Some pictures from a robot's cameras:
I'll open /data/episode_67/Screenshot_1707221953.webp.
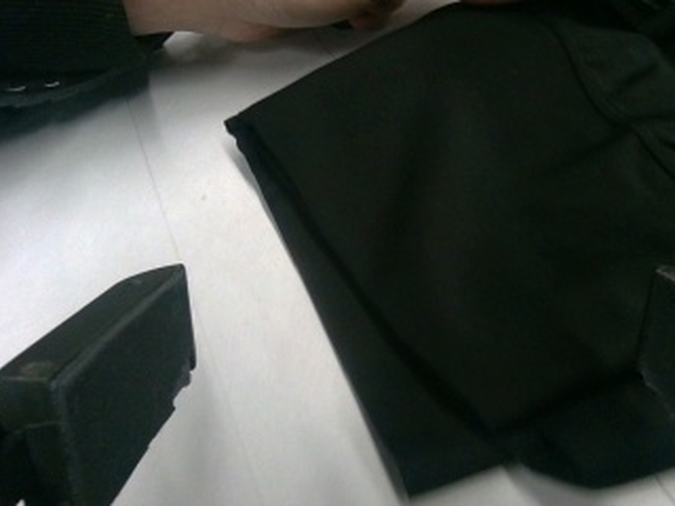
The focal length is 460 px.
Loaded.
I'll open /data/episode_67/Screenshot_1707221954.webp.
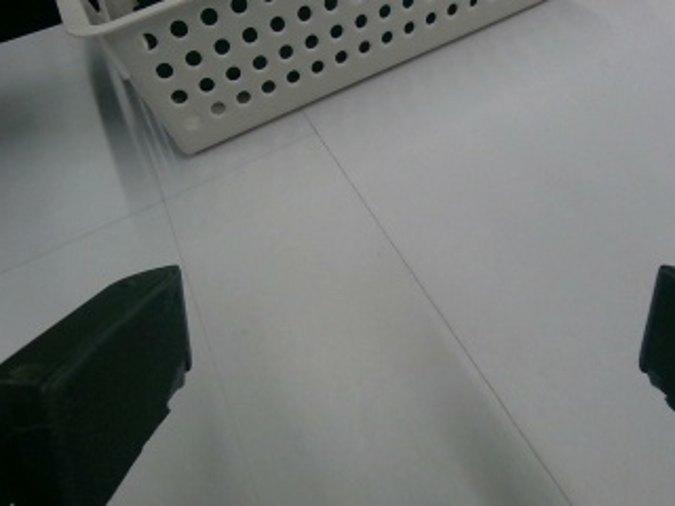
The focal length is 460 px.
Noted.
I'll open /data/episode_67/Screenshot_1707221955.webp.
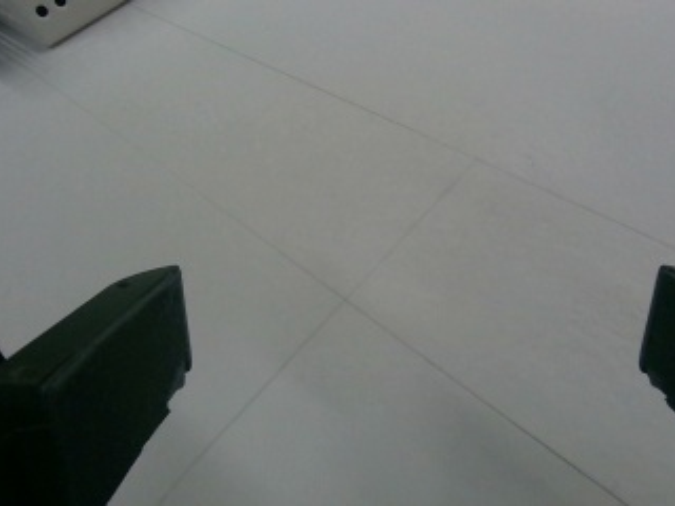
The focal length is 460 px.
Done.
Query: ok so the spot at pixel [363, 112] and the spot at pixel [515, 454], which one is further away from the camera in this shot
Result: the spot at pixel [363, 112]
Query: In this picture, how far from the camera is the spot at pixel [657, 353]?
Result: 0.085 meters
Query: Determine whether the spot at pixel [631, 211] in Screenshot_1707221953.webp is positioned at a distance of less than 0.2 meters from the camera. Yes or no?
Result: yes
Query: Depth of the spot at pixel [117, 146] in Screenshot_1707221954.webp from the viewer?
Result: 0.292 meters
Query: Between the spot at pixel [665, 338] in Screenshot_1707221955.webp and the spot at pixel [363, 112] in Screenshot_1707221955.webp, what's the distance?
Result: 0.192 meters
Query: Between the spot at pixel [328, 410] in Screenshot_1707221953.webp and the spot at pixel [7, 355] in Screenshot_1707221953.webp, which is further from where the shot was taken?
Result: the spot at pixel [7, 355] in Screenshot_1707221953.webp
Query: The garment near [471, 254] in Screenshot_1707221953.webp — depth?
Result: 0.128 meters
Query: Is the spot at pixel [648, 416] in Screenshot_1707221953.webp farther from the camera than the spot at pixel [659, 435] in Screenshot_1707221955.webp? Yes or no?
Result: no
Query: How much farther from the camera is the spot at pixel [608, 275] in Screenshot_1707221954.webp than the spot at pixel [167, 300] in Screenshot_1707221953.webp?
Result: 0.094 meters
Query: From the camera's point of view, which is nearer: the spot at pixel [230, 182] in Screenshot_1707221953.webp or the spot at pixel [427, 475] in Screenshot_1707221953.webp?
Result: the spot at pixel [427, 475] in Screenshot_1707221953.webp
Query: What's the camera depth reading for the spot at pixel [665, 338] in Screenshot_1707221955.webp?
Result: 0.082 meters
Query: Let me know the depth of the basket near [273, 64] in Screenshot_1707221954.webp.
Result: 0.243 meters
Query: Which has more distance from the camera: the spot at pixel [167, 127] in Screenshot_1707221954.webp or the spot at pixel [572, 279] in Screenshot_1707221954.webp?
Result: the spot at pixel [167, 127] in Screenshot_1707221954.webp
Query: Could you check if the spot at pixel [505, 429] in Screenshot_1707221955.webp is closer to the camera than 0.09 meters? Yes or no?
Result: no
